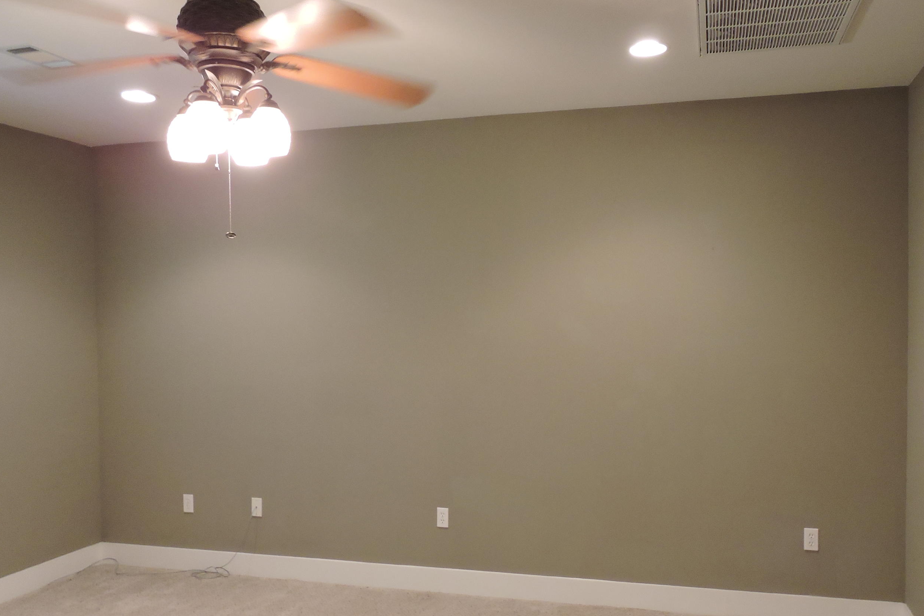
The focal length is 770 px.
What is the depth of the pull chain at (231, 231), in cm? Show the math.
Edges: (230, 156), (230, 238)
True span ≈ 24.9 cm
Apparent span = 238 - 156 = 82 px
Depth = focal length * true span / apparent span = 770 * 24.9 / 82 = 233.8 cm
